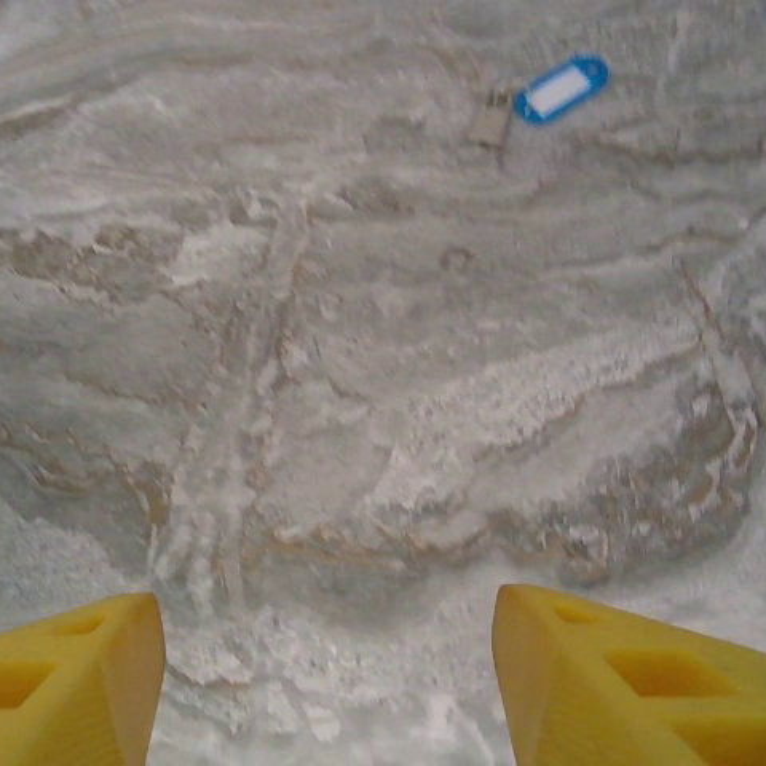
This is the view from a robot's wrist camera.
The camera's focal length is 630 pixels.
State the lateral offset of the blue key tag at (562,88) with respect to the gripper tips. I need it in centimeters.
11.7 cm to the right
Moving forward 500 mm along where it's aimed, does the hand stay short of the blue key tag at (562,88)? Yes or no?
no
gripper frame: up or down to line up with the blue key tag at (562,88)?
up
